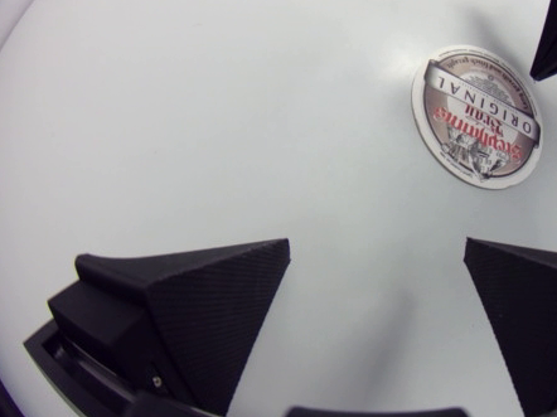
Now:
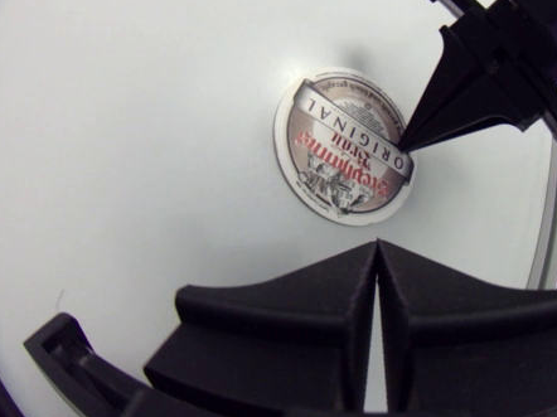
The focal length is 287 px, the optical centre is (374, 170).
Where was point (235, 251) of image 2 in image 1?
[390, 221]
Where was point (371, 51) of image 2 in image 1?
[481, 25]
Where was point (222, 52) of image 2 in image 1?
[348, 46]
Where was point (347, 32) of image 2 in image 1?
[455, 11]
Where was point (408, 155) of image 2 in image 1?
[534, 119]
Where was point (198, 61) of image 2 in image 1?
[328, 57]
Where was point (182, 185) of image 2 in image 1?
[335, 167]
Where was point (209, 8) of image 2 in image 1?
[323, 10]
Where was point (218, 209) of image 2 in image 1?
[372, 185]
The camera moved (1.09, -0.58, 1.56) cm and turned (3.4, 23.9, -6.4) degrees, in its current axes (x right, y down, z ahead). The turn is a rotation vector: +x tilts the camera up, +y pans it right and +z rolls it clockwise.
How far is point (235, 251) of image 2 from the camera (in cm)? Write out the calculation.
Same point in image 1: (390, 221)
Lens distortion: too large to triangulate
Depth ≈ 12.1 cm
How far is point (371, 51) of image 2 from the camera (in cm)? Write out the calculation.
Same point in image 1: (481, 25)
Lens distortion: too large to triangulate
Depth ≈ 20.4 cm
